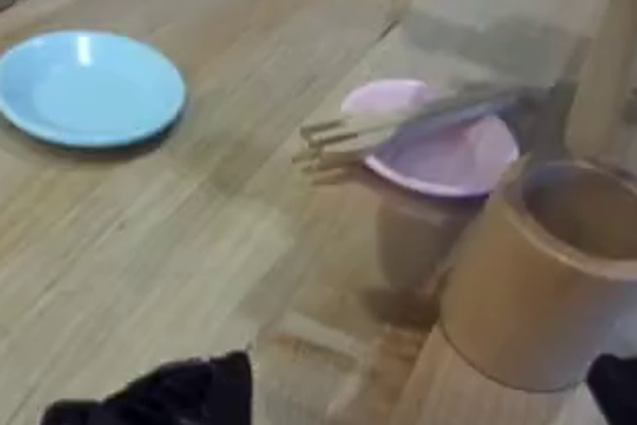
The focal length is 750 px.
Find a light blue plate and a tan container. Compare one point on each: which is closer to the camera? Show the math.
Light blue plate: at (87, 89), depth ~ 32.1 cm
Tan container: at (568, 257), depth ~ 21.5 cm
Compare the depths: 21.5 < 32.1
Closer: tan container
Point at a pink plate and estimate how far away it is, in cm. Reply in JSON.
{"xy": [448, 157], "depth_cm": 32.6}
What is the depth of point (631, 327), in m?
0.28
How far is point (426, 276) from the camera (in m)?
0.28
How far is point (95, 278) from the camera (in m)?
0.26
